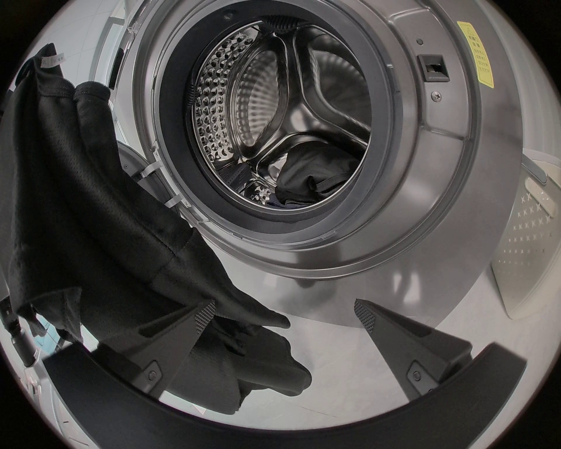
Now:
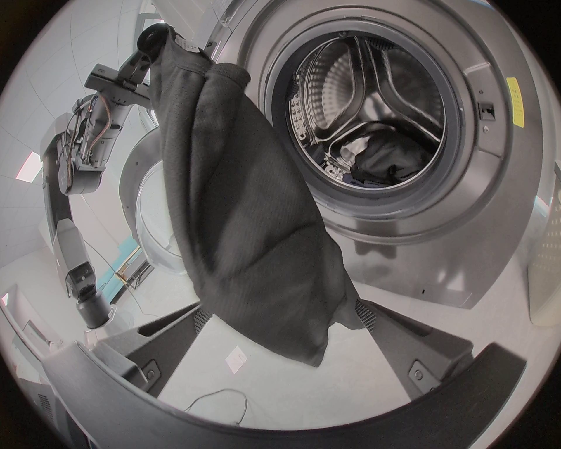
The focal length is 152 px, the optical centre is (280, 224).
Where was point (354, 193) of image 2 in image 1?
[270, 217]
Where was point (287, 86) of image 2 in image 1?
[183, 91]
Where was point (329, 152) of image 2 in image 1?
[257, 171]
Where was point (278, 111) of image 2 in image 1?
[172, 123]
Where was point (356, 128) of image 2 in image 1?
[281, 141]
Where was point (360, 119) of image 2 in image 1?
[286, 132]
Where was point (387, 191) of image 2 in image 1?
[309, 210]
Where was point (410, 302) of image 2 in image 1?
[361, 331]
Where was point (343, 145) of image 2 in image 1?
[271, 163]
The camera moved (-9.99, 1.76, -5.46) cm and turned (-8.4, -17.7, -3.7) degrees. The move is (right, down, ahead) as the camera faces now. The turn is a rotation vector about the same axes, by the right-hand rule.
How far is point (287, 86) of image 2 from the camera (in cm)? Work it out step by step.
In image 1: (183, 91)
Lens distortion: too large to triangulate
Depth by eye ≈ 22.0 cm
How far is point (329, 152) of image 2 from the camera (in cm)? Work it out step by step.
In image 1: (257, 171)
Lens distortion: too large to triangulate
Depth by eye ≈ 53.5 cm
